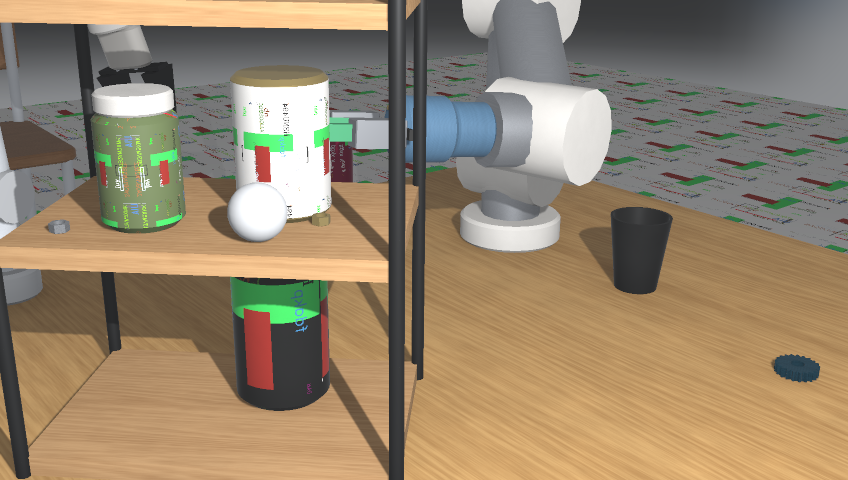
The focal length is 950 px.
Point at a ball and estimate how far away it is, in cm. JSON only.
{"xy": [257, 212], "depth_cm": 66.2}
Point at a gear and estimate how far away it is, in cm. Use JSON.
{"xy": [797, 368], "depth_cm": 89.9}
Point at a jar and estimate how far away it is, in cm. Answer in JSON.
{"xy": [280, 341], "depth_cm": 77.3}
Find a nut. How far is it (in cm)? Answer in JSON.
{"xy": [59, 226], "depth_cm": 69.7}
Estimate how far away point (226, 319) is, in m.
1.013
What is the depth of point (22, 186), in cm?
102.8
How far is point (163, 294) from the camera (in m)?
1.076
